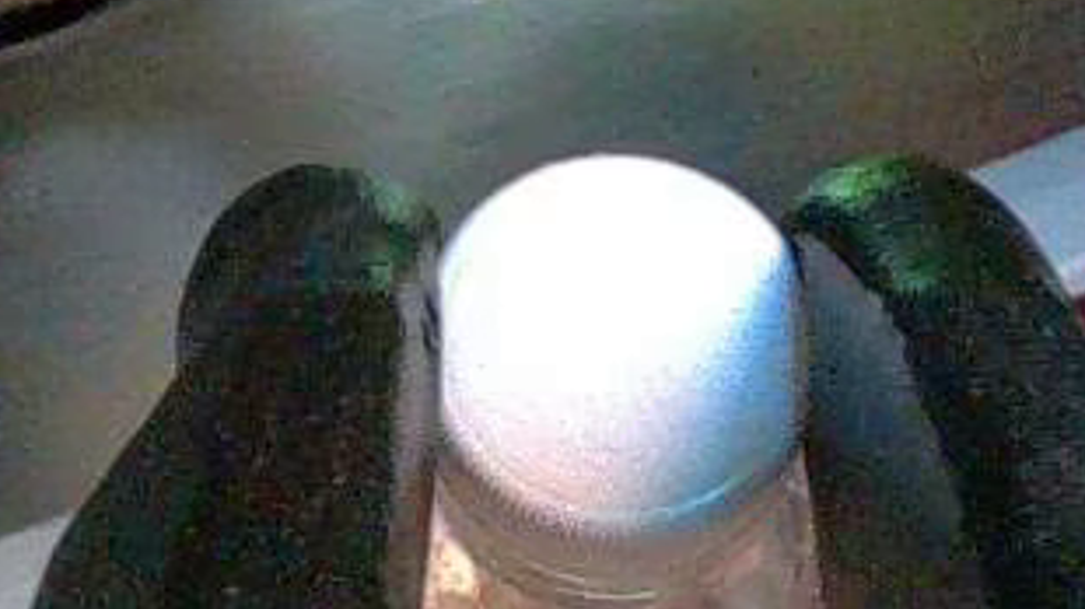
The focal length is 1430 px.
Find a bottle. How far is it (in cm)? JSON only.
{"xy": [621, 586], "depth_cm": 9.5}
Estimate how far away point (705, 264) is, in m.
0.095
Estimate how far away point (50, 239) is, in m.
0.363
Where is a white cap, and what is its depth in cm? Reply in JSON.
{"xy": [621, 369], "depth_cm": 9.2}
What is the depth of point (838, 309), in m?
0.086
